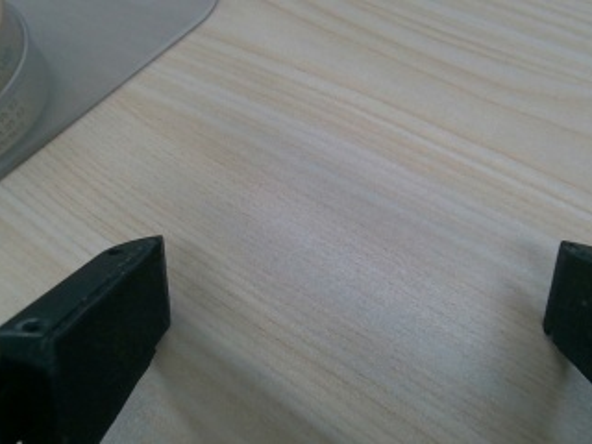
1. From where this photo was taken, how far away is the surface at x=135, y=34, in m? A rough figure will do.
0.15 metres.
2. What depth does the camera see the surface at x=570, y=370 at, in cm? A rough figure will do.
9 centimetres.
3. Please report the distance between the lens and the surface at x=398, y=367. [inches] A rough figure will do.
4 inches.
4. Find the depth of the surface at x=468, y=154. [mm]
119 millimetres.
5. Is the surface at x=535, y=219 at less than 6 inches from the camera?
Yes.
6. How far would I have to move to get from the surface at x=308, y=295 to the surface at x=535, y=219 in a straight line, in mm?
66 millimetres.
